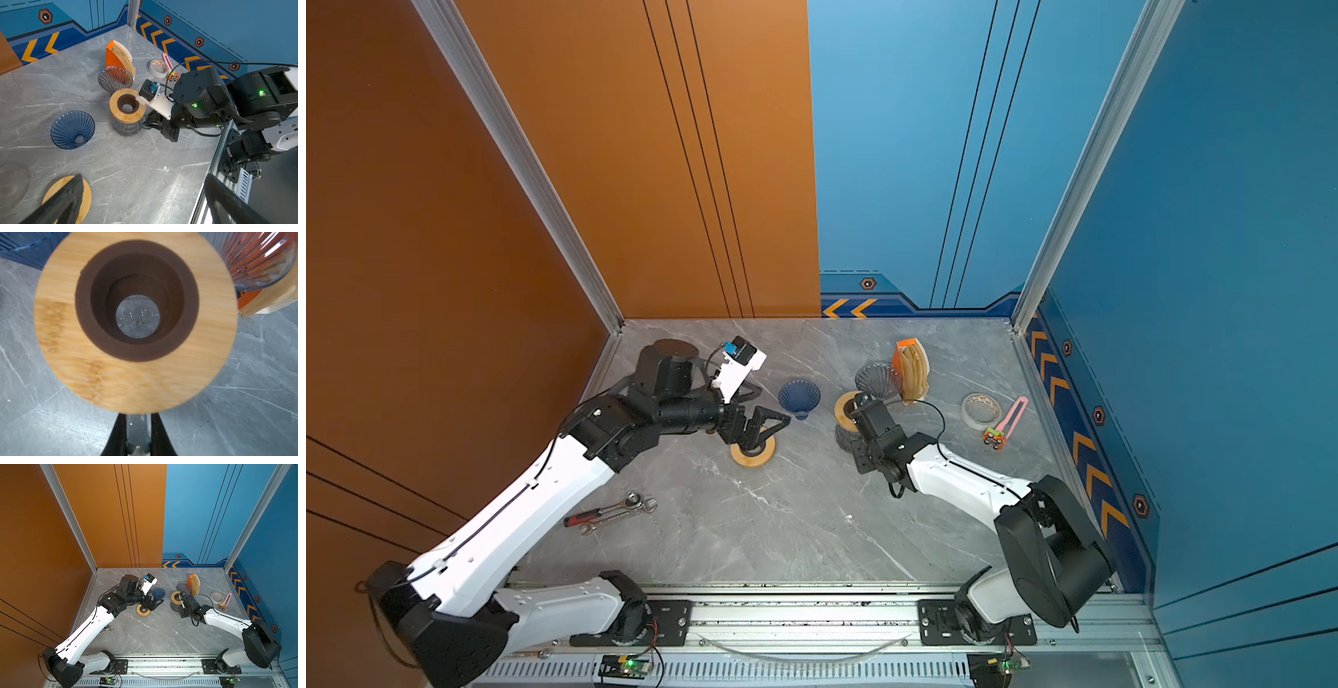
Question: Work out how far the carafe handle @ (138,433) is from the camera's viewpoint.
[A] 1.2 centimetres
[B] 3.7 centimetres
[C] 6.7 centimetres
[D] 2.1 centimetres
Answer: C

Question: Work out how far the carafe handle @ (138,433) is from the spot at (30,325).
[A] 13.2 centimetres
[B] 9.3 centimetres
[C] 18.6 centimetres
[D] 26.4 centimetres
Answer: C

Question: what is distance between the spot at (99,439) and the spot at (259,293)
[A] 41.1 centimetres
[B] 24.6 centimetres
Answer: B

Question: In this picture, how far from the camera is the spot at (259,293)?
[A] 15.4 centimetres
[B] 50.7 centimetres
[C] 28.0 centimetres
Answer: A

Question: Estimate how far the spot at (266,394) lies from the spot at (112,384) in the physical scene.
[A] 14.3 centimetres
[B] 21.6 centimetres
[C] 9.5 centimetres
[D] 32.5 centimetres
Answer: B

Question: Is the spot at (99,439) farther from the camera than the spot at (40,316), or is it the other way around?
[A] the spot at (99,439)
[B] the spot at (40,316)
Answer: A

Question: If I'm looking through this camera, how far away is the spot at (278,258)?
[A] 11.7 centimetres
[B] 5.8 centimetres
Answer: A

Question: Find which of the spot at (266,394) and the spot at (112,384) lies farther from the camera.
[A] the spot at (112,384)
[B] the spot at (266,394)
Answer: B

